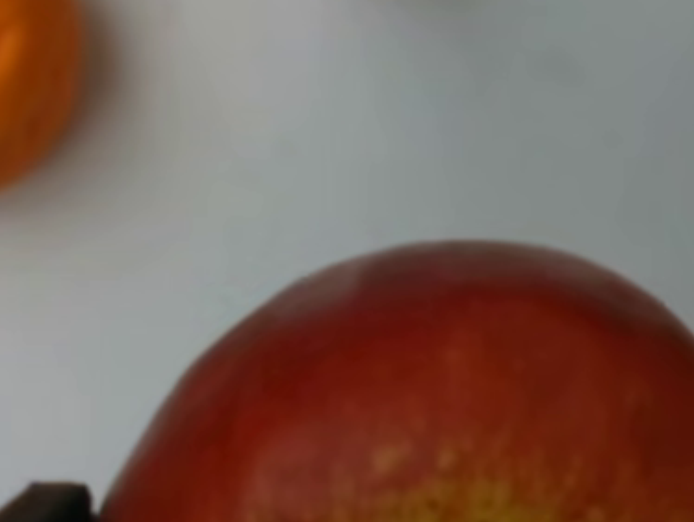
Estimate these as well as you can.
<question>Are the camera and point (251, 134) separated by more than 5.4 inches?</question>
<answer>yes</answer>
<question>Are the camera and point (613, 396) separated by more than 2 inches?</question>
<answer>yes</answer>
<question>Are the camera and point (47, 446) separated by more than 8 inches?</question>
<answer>yes</answer>
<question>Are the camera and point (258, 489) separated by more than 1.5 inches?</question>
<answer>yes</answer>
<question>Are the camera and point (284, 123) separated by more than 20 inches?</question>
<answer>no</answer>
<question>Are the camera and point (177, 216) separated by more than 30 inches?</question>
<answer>no</answer>
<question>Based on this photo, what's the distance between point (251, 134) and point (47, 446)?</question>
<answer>about 3.7 inches</answer>
